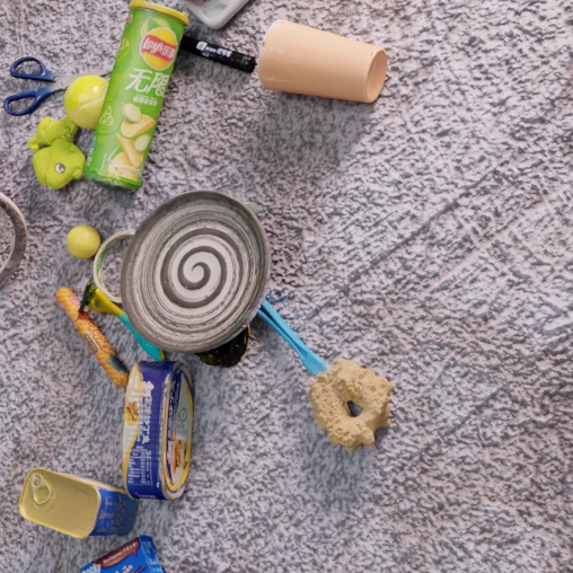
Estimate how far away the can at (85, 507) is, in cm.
112.0
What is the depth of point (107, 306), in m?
1.16
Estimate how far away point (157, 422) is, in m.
1.08
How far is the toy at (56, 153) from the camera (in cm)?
129.4
